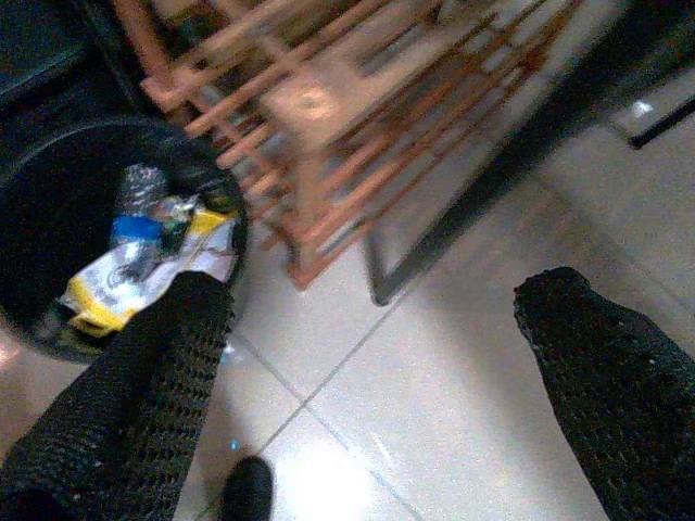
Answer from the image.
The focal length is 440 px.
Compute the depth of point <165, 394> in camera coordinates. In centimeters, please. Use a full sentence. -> Measured from the camera, point <165, 394> is 6.7 cm away.
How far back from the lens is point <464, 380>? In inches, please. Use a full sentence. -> The depth of point <464, 380> is 25.1 in.
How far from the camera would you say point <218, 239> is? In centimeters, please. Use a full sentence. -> From the lens, point <218, 239> is about 50.6 cm away.
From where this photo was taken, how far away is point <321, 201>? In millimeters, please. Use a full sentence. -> Seen from the camera, point <321, 201> lies at a depth of 399 mm.
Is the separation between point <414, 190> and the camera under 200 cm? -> yes
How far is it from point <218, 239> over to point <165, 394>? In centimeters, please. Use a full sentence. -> A straight line from point <218, 239> to point <165, 394> would be 45.7 cm long.
